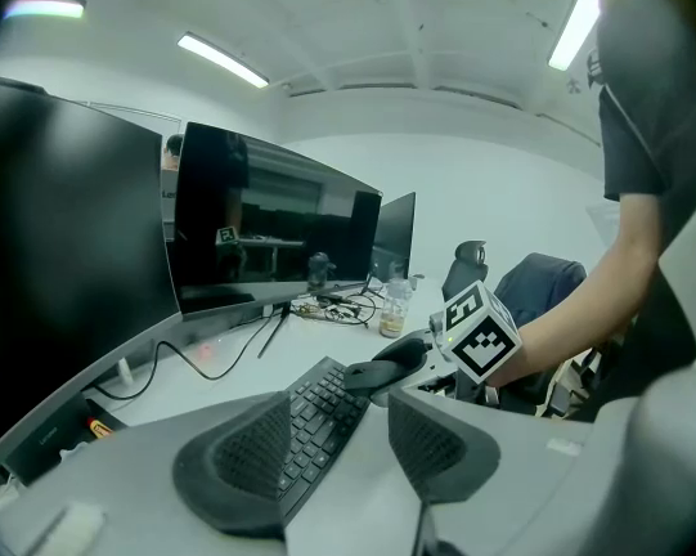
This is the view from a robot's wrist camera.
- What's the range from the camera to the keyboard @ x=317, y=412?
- 26.4 centimetres
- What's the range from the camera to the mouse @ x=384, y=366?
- 26.6 centimetres
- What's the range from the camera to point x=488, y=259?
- 216.8 centimetres
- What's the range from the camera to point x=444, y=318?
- 22.1 centimetres
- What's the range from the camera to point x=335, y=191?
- 51.5 centimetres
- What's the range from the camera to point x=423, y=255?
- 243.8 centimetres
